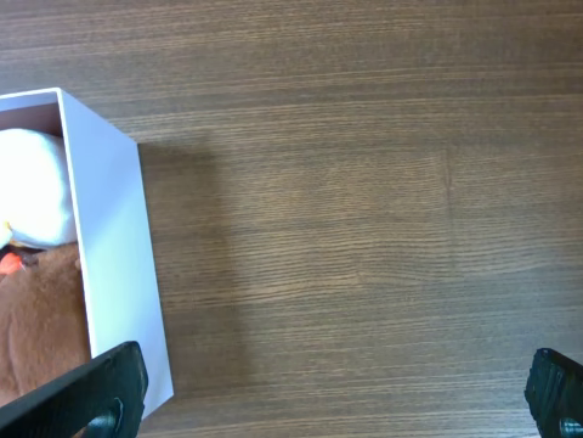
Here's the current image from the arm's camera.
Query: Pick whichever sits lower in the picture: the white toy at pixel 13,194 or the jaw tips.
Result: The jaw tips.
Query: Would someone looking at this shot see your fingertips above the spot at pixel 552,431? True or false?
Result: True.
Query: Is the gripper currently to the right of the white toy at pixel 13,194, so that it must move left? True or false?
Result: True.
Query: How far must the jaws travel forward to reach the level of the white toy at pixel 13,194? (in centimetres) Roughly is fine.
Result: 13 cm.
